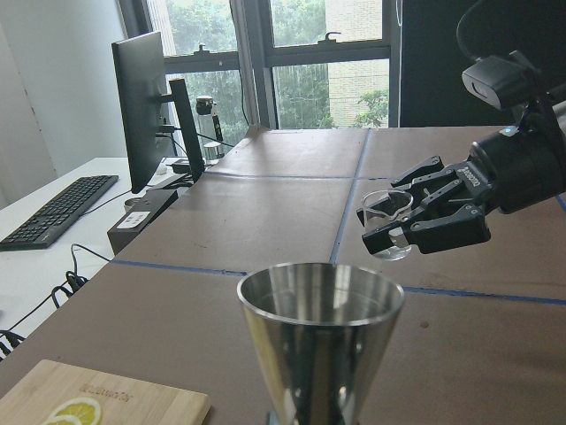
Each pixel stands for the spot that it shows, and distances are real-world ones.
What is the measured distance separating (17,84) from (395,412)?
2.21 metres

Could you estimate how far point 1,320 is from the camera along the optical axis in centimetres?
78.5

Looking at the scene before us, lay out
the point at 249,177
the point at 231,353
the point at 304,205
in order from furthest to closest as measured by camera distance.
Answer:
the point at 249,177 > the point at 304,205 > the point at 231,353

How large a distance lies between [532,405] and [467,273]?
228 millimetres

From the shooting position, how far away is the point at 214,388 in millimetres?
480

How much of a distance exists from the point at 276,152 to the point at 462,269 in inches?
27.19

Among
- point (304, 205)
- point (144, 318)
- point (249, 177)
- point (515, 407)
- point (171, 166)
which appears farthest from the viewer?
point (171, 166)

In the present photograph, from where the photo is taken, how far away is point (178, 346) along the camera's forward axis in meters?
0.55

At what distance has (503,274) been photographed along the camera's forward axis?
1.990 ft

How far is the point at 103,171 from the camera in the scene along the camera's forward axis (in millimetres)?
1488

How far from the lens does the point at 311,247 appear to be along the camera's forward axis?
2.380ft

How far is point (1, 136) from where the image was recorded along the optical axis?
209.9 centimetres

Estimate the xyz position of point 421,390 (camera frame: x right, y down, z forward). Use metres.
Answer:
(0.151, 0.192, 0.450)

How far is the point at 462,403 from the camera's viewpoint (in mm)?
430

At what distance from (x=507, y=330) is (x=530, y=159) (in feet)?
0.87

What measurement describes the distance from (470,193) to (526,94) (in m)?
0.09

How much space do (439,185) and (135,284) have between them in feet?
1.65

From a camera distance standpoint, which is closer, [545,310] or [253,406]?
[253,406]

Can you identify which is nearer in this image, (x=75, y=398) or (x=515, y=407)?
(x=515, y=407)

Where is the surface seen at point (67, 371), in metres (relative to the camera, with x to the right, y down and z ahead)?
(-0.264, 0.191, 0.502)

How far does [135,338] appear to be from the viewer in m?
0.56

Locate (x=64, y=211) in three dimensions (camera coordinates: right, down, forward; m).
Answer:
(-0.626, -0.010, 1.172)

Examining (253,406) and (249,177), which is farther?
(249,177)
